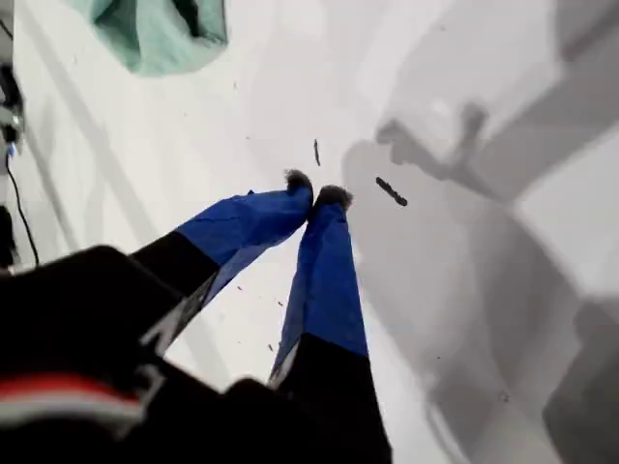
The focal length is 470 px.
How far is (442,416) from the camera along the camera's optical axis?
0.17 meters

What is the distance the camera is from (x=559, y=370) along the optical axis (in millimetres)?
143

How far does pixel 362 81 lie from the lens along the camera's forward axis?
172 mm

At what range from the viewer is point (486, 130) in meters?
0.14

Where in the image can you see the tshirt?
(156, 33)

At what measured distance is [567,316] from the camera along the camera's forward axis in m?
0.14

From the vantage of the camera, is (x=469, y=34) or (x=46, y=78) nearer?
(x=469, y=34)

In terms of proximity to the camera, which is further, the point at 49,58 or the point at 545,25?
the point at 49,58

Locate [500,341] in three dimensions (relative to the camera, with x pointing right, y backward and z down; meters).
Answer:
(0.063, -0.154, 0.035)

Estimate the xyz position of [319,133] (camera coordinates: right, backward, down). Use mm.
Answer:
(5, -190, -40)

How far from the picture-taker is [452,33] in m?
0.15

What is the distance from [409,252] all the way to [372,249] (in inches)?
0.62

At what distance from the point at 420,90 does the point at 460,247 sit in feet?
0.18

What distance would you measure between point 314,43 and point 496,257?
10.4cm

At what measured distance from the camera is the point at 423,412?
178 mm

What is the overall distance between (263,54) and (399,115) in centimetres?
7.4

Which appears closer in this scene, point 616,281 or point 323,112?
point 616,281

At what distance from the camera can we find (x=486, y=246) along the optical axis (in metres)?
0.15
